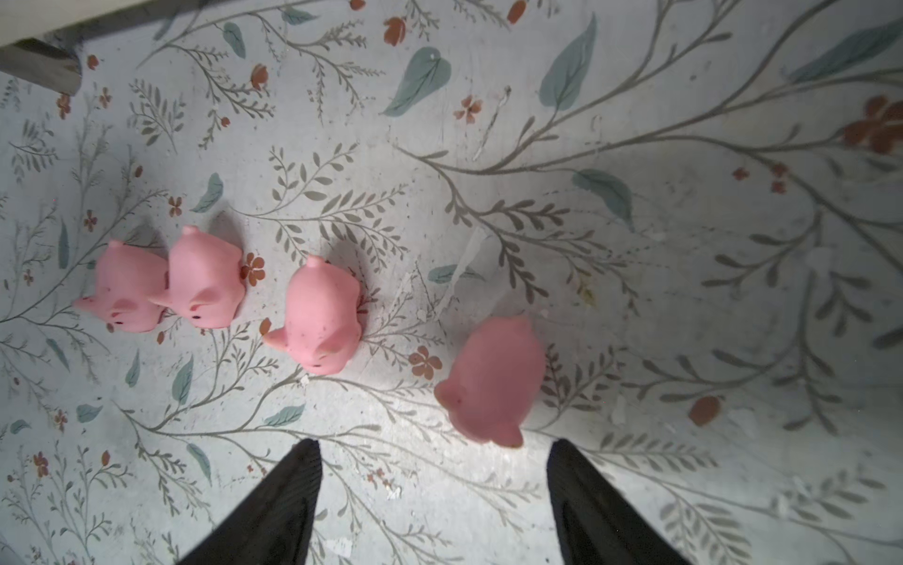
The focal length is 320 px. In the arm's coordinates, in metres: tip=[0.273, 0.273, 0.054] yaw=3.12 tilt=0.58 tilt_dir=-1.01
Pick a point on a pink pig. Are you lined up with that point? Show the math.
Pink pig: pixel (318, 336)
Where the gripper would land: (451, 427)
Gap right in the picture ≈ -0.055 m
Gap up in the picture ≈ 0.028 m
Picture right, in the arm's axes = (cos(yaw), sin(yaw)) = (cos(3.12), sin(3.12)) = (-1.000, 0.022)
Picture up, in the arm's axes = (-sin(yaw), cos(yaw)) = (-0.022, -1.000)
Move = gap right × picture right + gap up × picture up = -0.055 × (-1.000, 0.022) + 0.028 × (-0.022, -1.000) = (0.054, -0.029) m
Goal = tip + move = (0.273, 0.273) + (0.054, -0.029) = (0.327, 0.244) m
Distance to move = √(0.054² + (-0.029)²) = 0.061 m
Lined up (within 0.02 m)? 0.061 ≥ 0.02, so no
